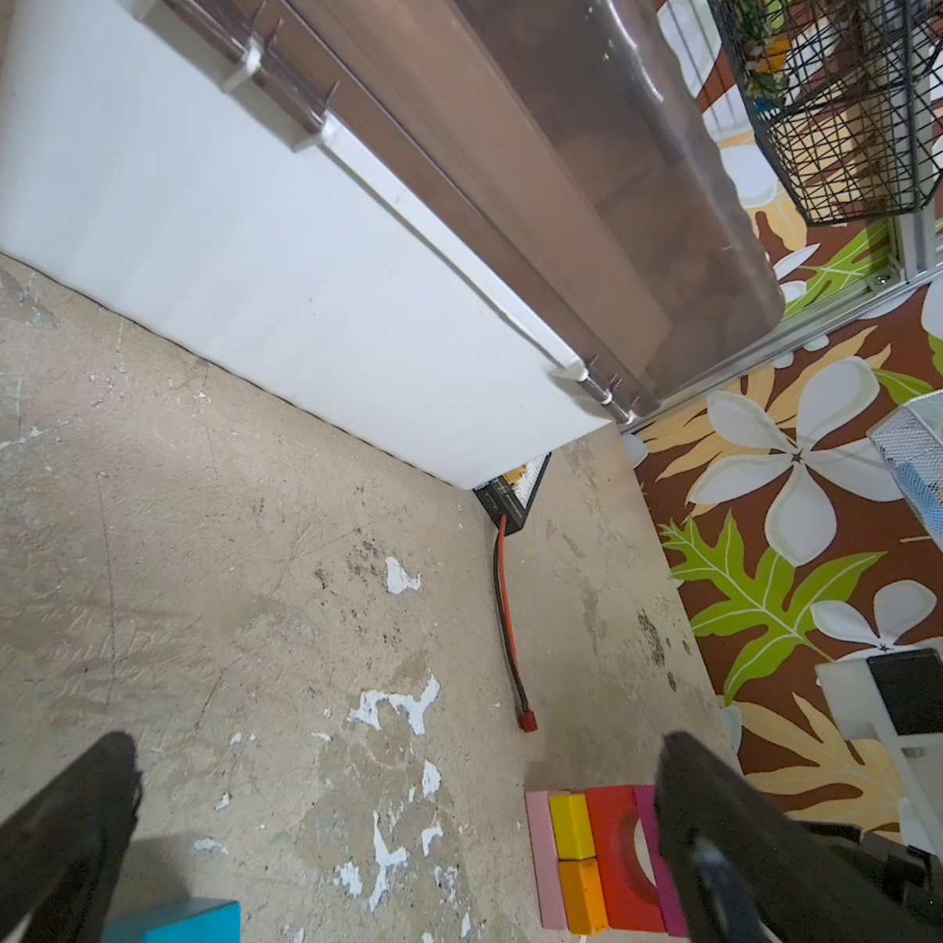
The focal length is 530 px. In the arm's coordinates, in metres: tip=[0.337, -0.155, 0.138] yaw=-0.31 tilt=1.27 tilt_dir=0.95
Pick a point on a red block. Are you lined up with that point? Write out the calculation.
Red block: at (633, 908)
Where the gripper would land, going straight down: (102, 839)
Error right in the image ≈ 0.255 m
Error up in the image ≈ -0.017 m
Image right, in the arm's axes = (cos(yaw), sin(yaw)) = (cos(-0.31), sin(-0.31)) = (0.952, -0.305)
Image up, in the arm's axes = (-sin(yaw), cos(yaw)) = (0.305, 0.952)
Move = error right × image right + error up × image up = 0.255 × (0.952, -0.305) + (-0.017) × (0.305, 0.952) = (0.238, -0.094) m
Target = tip + move = (0.337, -0.155) + (0.238, -0.094) = (0.575, -0.249) m
Distance to move = √(0.238² + (-0.094)²) = 0.256 m
Lined up (within 0.02 m)? 0.256 ≥ 0.02, so no
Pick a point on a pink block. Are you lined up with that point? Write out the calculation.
Pink block: at (539, 820)
Where the gripper would land, going straight down: (102, 839)
Error right in the image ≈ 0.236 m
Error up in the image ≈ 0.022 m
Image right, in the arm's axes = (cos(yaw), sin(yaw)) = (cos(-0.31), sin(-0.31)) = (0.952, -0.305)
Image up, in the arm's axes = (-sin(yaw), cos(yaw)) = (0.305, 0.952)
Move = error right × image right + error up × image up = 0.236 × (0.952, -0.305) + 0.022 × (0.305, 0.952) = (0.231, -0.051) m
Target = tip + move = (0.337, -0.155) + (0.231, -0.051) = (0.568, -0.206) m
Distance to move = √(0.231² + (-0.051)²) = 0.237 m
Lined up (within 0.02 m)? 0.237 ≥ 0.02, so no
